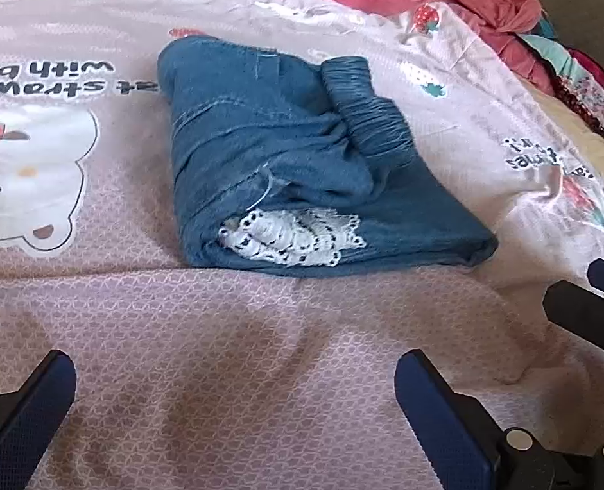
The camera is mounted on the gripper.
Question: whats closer to the camera the sheet at (168, 417) or the surface at (350, 233)
Answer: The sheet at (168, 417).

Question: What's the z-distance of the surface at (322, 441) from the camera (centimetres)?
Answer: The camera is 13.2cm from the surface at (322, 441).

Question: What's the distance to the surface at (56, 209) from the camera position (centimetres)?
Answer: I'd say 16.1cm.

Question: What's the spatial distance between the surface at (299, 473) and the sheet at (168, 417) (centimetres)?
Answer: Somewhere around 5.1cm.

